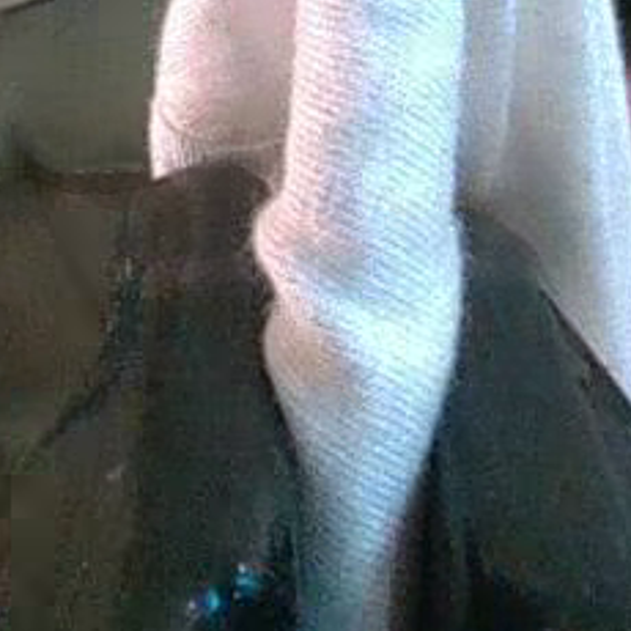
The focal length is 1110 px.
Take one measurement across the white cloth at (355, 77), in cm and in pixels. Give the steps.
Real span ≈ 3.8 cm
Edge pixels: (154, 112), (616, 32)
Apparent span = sqrt((616 - 154)^2 + (112 - 32)^2) = 469 px
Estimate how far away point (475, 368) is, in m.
0.064
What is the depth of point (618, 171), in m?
0.093
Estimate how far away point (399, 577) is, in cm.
6.2
